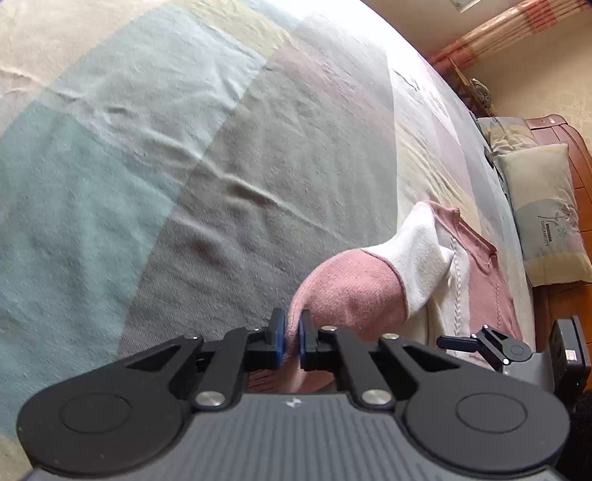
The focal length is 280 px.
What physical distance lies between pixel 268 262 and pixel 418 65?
1068 mm

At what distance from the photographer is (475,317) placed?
1.386 ft

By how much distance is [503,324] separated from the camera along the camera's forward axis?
1.654 ft

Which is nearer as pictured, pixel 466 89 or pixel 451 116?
pixel 451 116

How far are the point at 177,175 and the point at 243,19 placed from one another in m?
0.300

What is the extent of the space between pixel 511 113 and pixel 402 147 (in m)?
2.026

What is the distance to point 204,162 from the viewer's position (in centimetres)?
21.7

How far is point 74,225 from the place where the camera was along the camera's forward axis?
0.476 ft

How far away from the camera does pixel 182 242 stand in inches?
7.44

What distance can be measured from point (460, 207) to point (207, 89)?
0.525m

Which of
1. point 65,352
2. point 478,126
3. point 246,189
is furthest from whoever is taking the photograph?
point 478,126

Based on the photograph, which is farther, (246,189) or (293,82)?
(293,82)

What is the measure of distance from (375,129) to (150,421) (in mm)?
439

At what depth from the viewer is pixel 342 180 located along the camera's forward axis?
308 mm

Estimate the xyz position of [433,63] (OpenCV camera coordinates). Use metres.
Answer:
(1.123, -1.453, 1.783)

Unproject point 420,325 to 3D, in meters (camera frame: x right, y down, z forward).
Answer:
(0.146, 0.099, 0.298)

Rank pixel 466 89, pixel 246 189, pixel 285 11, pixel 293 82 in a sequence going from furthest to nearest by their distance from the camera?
pixel 466 89, pixel 285 11, pixel 293 82, pixel 246 189

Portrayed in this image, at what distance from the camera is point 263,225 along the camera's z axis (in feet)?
0.760

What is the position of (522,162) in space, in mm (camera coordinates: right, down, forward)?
(1033, -364, 947)

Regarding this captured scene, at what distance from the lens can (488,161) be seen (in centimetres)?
103.1

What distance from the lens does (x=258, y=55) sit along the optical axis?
0.305m

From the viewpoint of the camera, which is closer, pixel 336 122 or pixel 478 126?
pixel 336 122

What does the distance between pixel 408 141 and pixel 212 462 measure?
526 millimetres
